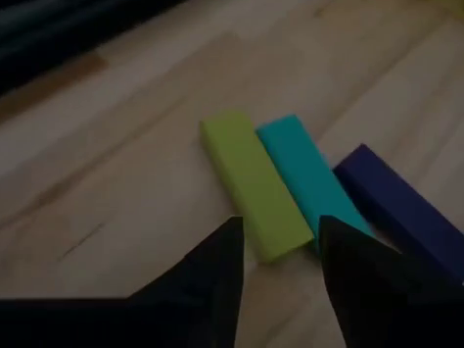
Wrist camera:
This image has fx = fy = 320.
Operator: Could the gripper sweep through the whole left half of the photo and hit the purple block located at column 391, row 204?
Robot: no
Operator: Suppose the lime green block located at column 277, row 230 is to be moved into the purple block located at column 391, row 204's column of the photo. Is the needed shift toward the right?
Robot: yes
